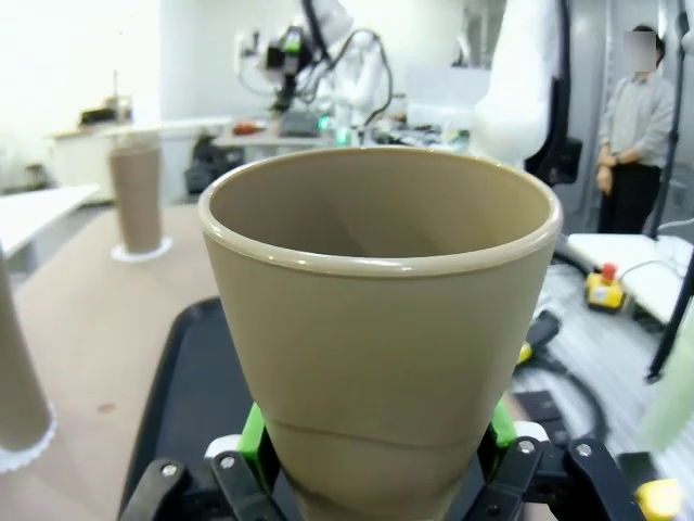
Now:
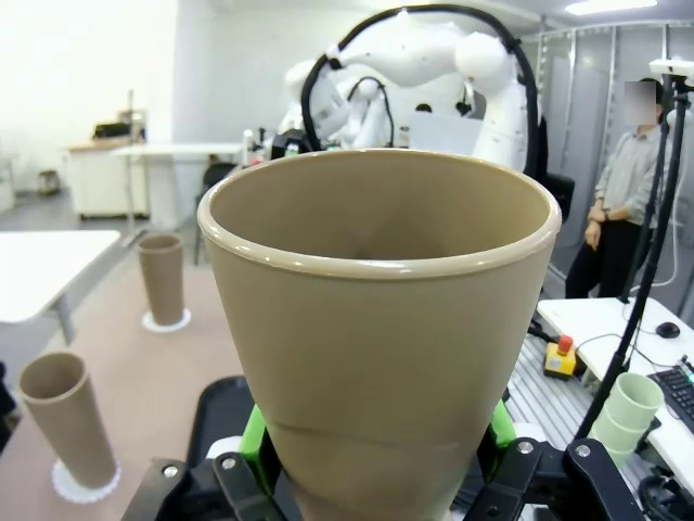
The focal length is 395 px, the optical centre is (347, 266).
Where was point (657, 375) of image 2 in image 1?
out of view
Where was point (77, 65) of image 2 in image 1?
[60, 53]
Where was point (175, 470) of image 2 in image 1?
on the gripper
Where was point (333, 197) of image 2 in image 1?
moved
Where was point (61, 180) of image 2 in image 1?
[48, 173]
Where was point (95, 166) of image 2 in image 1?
[82, 152]
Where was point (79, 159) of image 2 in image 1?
[65, 145]
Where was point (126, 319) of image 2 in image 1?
[93, 254]
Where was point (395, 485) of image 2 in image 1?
on the gripper
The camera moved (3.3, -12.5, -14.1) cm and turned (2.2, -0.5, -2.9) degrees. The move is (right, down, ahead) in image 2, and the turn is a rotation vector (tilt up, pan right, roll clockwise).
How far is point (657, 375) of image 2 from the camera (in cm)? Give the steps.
Match in image 1: out of view, so can't triangulate
Depth: about 74.7 cm
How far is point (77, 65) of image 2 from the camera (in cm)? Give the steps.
Match in image 1: (60, 53)
Lens distortion: too large to triangulate
Depth: about 354.4 cm
